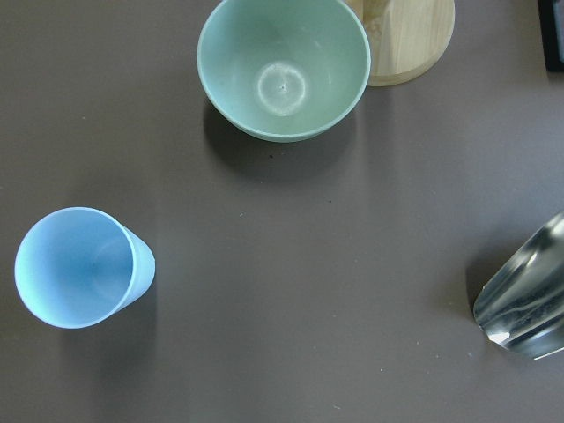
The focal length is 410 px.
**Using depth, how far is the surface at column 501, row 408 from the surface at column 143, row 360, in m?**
approx. 0.29 meters

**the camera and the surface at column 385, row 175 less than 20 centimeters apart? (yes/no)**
no

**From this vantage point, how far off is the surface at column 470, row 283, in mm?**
approx. 345 millimeters

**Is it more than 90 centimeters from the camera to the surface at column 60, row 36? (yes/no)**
no

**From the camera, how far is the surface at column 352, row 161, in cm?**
approx. 36 centimeters

